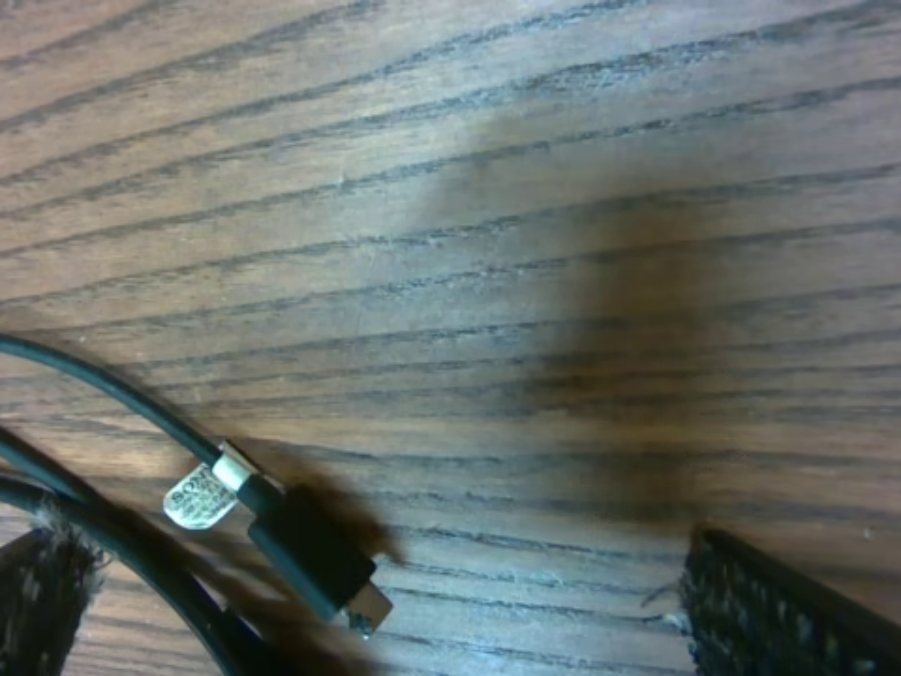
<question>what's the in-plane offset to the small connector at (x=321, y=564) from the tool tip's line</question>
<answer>1.2 centimetres to the left, 0.8 centimetres down</answer>
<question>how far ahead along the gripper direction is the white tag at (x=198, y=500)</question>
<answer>about 2.1 centimetres</answer>
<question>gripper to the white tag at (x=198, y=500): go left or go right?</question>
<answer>left</answer>
